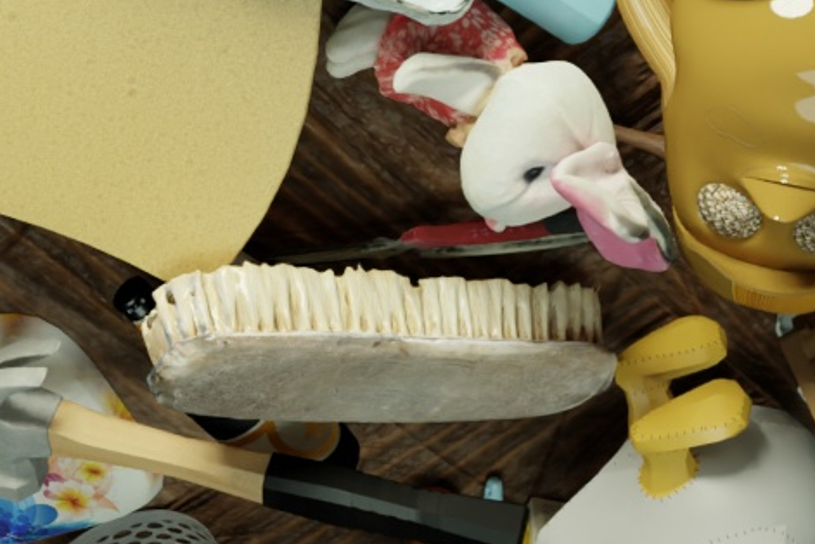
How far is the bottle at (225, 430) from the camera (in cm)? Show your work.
Opposite edges: (116, 287), (353, 468)
Real size parallel to the image plane ~ 17.4 cm
Size in the image = sqrt((353 - 116)**2 + (468 - 287)**2) = 298 px
Focal length ~ 1590 px
Depth = focal length * real size / size in the image = 1590 * 17.4 / 298 = 92.8 cm
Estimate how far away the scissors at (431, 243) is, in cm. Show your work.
Opposite edges: (273, 261), (583, 230)
Real size parallel to the image plane ~ 16.9 cm
Size in the image = sqrt((583 - 273)**2 + (261 - 230)**2) = 312 px
Depth = focal length * real size / size in the image = 1590 * 16.9 / 312 = 86.1 cm
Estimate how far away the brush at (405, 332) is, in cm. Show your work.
Opposite edges: (142, 338), (615, 359)
Real size parallel to the image plane ~ 25.4 cm
Size in the image = sqrt((615 - 142)**2 + (359 - 338)**2) = 473 px
Depth = focal length * real size / size in the image = 1590 * 25.4 / 473 = 85.4 cm
